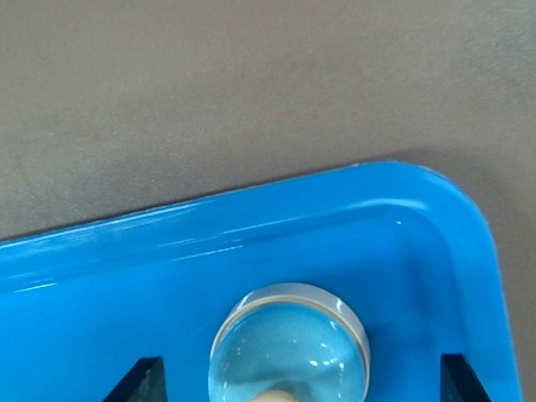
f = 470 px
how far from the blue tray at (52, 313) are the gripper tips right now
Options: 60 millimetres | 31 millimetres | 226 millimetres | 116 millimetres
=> 116 millimetres
